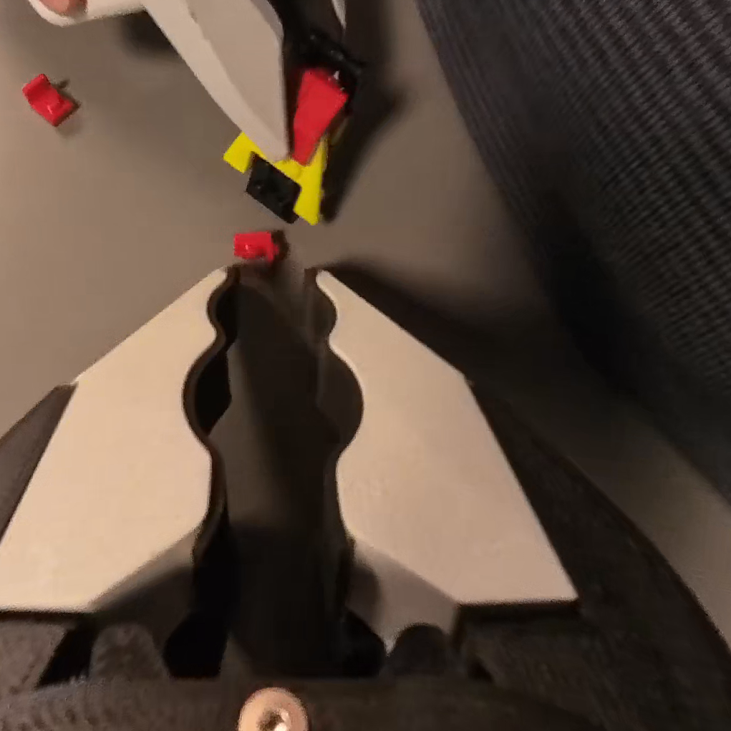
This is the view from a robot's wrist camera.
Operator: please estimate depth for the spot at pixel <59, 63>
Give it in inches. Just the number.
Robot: 6.1
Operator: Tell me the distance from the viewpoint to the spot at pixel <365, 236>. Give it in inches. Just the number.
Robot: 6.4
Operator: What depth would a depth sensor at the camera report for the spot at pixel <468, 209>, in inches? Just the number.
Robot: 6.7
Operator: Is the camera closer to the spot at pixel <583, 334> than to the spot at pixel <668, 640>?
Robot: no
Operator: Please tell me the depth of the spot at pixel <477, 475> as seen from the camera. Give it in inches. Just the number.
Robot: 3.3
